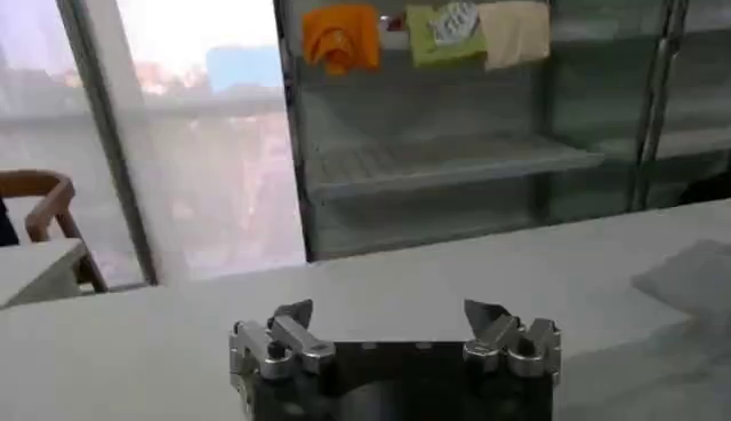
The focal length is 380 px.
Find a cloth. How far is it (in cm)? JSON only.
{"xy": [338, 26], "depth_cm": 87.6}
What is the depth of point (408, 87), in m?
1.329
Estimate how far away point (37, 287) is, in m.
0.486
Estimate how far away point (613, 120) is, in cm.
130.5
